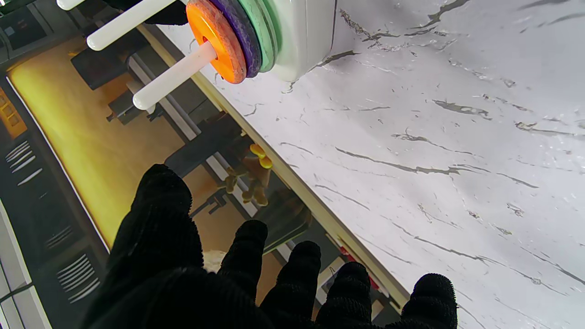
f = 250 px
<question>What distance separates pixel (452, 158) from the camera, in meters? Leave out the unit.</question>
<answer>0.145</answer>
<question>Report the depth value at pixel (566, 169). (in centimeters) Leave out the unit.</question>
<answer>10.0</answer>
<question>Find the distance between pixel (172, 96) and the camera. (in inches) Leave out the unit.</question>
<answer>32.8</answer>
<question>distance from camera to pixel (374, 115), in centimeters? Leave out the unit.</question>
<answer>17.8</answer>
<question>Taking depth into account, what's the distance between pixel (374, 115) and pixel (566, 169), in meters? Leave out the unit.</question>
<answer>0.101</answer>
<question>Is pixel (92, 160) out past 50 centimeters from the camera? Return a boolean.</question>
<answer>true</answer>
